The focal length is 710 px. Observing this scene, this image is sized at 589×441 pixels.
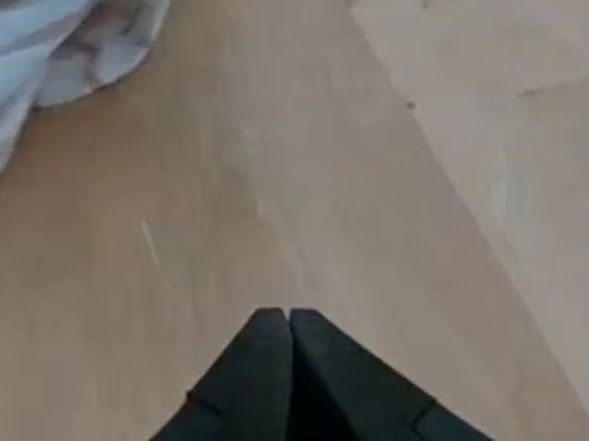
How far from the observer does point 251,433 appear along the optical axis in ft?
0.22

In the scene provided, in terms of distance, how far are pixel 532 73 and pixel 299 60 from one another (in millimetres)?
104

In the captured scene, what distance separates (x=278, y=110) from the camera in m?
0.32

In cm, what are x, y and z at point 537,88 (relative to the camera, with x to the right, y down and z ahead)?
(10.2, -5.6, 31.2)

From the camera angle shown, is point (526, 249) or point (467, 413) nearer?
point (467, 413)

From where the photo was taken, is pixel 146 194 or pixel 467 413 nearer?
pixel 467 413

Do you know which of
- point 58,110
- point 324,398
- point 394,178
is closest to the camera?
point 324,398

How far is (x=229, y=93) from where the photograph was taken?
328 millimetres

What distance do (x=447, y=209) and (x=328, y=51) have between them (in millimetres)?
117

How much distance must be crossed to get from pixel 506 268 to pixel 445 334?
35 mm

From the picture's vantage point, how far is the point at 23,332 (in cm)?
23.9

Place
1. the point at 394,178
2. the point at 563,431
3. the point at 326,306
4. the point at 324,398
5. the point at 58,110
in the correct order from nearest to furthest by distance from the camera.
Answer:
the point at 324,398 → the point at 563,431 → the point at 326,306 → the point at 394,178 → the point at 58,110

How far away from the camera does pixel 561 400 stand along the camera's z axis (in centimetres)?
21.1

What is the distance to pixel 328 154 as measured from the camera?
29.3cm

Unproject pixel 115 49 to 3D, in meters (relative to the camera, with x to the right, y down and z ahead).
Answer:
(-0.089, -0.085, 0.345)

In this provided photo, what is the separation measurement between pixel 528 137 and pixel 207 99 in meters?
0.14

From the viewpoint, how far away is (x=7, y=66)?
0.946 feet

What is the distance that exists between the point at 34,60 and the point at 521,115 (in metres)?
0.21

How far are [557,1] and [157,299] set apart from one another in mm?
249

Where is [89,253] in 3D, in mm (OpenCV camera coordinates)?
(-78, 12, 264)

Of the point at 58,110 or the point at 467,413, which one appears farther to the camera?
the point at 58,110

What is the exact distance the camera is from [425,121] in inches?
11.91

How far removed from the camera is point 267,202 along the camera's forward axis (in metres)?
0.28
